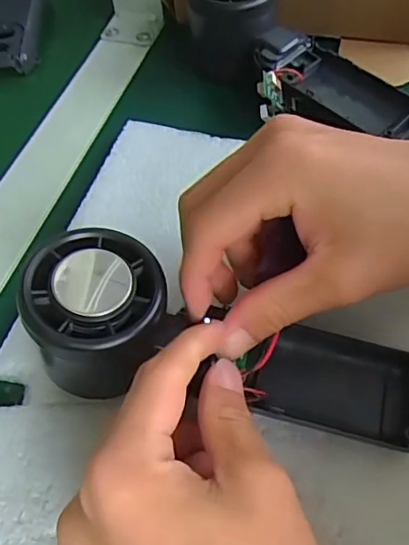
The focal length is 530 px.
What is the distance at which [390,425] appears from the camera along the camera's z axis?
21.1 cm

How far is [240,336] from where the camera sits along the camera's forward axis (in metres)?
0.207

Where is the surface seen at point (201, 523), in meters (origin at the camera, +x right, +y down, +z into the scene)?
(-0.001, 0.067, 0.137)

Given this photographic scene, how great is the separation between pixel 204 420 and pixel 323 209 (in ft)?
0.276

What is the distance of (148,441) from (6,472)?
0.314 ft

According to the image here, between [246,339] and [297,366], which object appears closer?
[246,339]

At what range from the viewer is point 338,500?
8.06 inches

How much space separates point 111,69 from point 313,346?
10.43 inches

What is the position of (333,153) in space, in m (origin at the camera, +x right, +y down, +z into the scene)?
(0.045, -0.042, 0.189)

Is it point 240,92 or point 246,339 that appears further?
point 240,92

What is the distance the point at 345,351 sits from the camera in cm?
22.8

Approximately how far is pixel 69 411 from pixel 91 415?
10 mm

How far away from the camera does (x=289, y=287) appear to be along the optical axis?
0.200 m

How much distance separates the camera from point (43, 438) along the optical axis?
221 mm

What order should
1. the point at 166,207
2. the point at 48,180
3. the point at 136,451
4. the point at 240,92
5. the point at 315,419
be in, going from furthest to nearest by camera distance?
the point at 240,92 → the point at 48,180 → the point at 166,207 → the point at 315,419 → the point at 136,451

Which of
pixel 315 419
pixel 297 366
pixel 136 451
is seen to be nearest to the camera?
pixel 136 451

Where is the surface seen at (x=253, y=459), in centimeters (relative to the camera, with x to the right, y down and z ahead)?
(1.5, 5.7, 15.9)

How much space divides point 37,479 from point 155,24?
0.345m

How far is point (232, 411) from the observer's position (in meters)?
0.183

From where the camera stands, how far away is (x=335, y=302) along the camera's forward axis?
0.651 ft

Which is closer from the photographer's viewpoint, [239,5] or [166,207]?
[166,207]

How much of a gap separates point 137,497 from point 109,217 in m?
0.178

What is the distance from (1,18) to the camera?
0.406 meters
